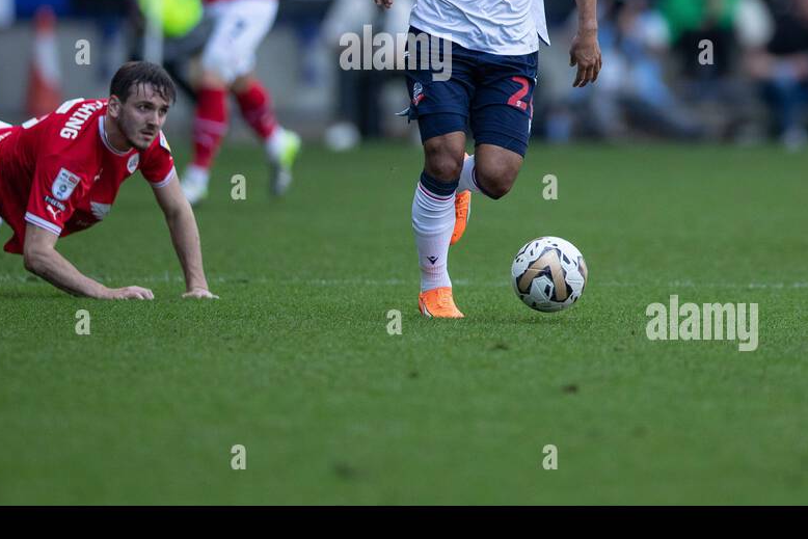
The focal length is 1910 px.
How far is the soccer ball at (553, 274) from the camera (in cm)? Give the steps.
Endpoints: (510, 270), (588, 270)
Real span ≈ 29.8 cm
Span in the image = 588 - 510 = 78 px
Depth = focal length · real span / span in the image = 1910 · 29.8 / 78 = 729.7 cm
